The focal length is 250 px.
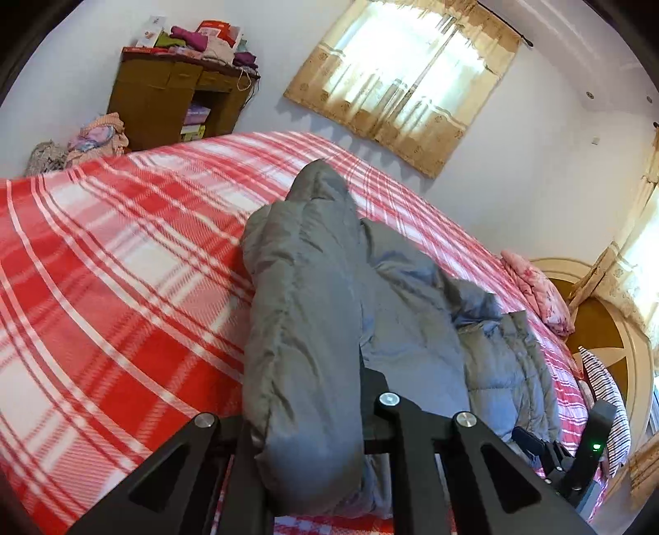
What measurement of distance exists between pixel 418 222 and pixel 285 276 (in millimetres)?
778

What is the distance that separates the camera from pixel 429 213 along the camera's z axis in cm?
105.5

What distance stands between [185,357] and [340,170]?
79.0 cm

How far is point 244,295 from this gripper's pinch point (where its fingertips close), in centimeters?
9.4

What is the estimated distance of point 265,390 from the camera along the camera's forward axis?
6.7 cm

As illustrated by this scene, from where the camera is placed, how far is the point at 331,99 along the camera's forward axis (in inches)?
67.91

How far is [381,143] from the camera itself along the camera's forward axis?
6.180 feet

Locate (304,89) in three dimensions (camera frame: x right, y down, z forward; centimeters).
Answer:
(-23.4, -167.6, 169.8)

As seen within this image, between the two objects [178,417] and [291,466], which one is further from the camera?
[178,417]

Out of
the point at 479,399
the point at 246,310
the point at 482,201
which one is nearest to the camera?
the point at 246,310

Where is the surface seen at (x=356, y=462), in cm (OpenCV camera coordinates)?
(0.7, 5.3, 6.3)

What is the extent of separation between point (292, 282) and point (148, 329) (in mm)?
106

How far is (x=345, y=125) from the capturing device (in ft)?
6.043

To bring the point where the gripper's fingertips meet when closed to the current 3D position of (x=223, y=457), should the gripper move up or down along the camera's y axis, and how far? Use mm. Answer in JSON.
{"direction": "down", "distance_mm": 20}

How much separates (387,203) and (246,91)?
191.0 cm

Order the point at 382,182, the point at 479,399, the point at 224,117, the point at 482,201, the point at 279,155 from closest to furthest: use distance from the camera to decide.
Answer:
the point at 479,399
the point at 279,155
the point at 382,182
the point at 224,117
the point at 482,201

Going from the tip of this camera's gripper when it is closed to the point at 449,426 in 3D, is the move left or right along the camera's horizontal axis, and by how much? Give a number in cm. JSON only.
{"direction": "right", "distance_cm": 4.0}

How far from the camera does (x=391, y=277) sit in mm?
239

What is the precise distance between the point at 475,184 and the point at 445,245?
1.688 metres

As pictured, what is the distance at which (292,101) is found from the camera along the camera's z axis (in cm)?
180.2

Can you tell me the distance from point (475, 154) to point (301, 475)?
2.478m

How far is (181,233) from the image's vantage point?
0.201m

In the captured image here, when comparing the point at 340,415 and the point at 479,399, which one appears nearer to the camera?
the point at 340,415

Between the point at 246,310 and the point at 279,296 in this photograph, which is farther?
the point at 246,310

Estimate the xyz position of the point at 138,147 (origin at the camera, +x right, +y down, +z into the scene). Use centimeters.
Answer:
(-119.2, -85.2, 105.3)

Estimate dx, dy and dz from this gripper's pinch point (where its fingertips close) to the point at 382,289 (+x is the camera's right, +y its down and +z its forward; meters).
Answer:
(0.045, -0.032, 0.092)

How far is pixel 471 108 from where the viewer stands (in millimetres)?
1542
